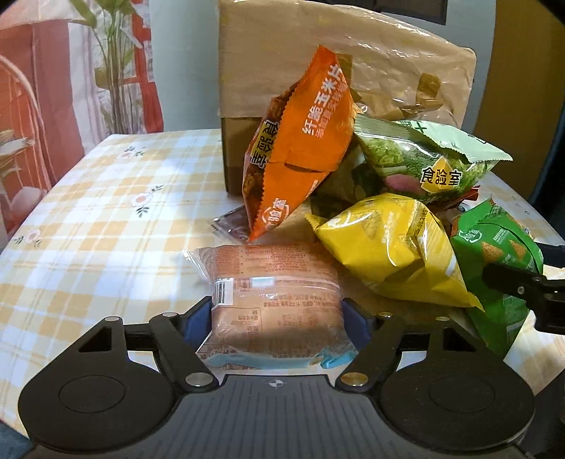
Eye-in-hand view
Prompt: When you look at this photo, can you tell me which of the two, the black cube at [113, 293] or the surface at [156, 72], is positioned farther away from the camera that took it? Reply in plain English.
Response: I don't see a black cube.

Prompt: Would you say the surface at [53, 175] lies more than 9 in from where the camera is?
Response: yes

Prompt: Checking: how far is the surface at [146, 307] from the pale green bag at [424, 162]? Roughly is fine. Reply in plain English.
Response: I get 9 in.

Prompt: Estimate how far from the lens the orange bag at [300, 148] is. Roughly is fine. Reply in plain English.
Response: Its depth is about 6 in.

Prompt: At which pixel can you see the table, and how far away, in inches?
Response: [88, 212], 10 in

